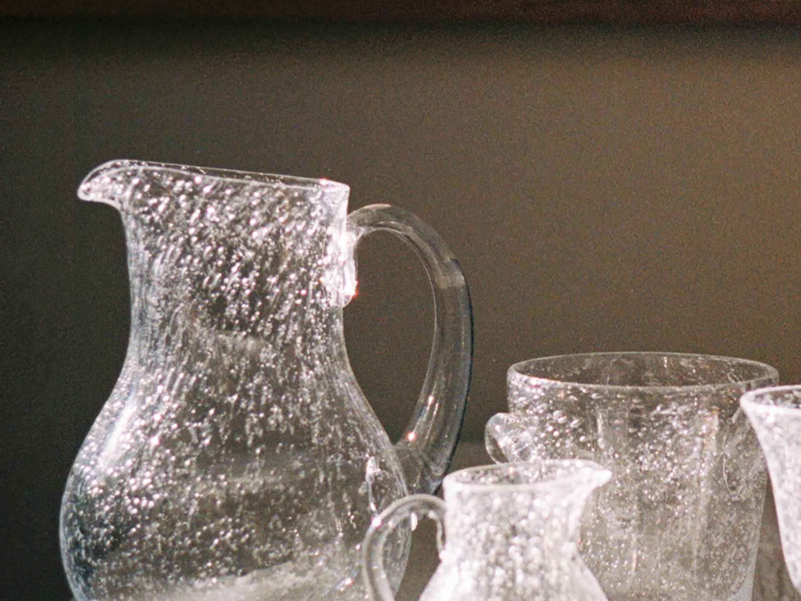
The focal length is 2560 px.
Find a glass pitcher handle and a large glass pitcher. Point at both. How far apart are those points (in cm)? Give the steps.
Glass pitcher handle: pixel (445, 346), depth ≈ 117.6 cm
Large glass pitcher: pixel (247, 429), depth ≈ 107.9 cm
Difference across the image ≈ 8.1 cm
Depth difference = 117.6 − 107.9 = 9.7 cm
Straight-line distance = √(difference across the image² + depth difference²) = √(8.1² + 9.7²) = 12.6 cm
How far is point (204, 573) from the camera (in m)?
1.055
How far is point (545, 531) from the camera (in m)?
1.005
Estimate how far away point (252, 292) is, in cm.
109.5
